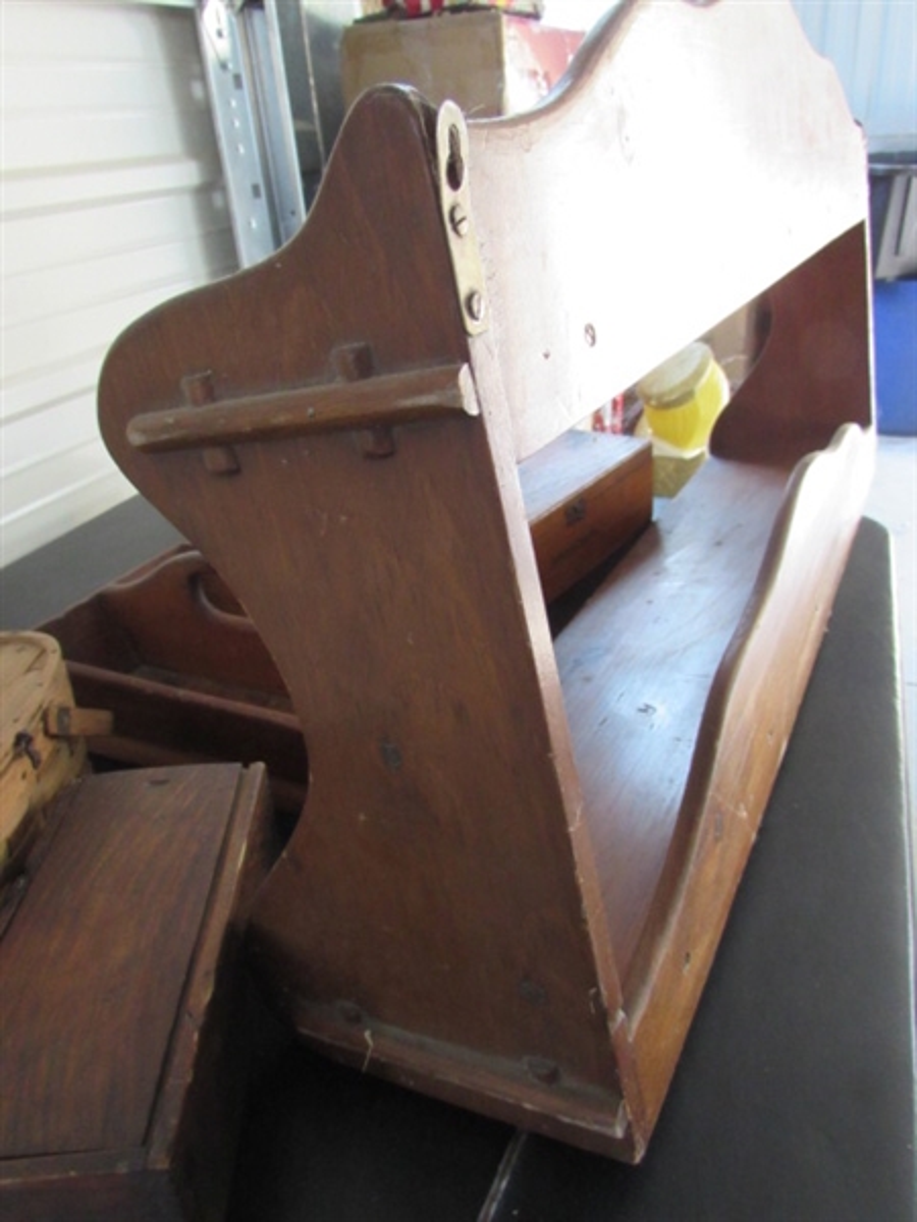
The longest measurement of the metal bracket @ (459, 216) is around 8.4 cm.
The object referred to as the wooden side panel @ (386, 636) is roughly 39.1 cm long.
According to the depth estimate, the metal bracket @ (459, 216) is 45.9 cm from the camera.
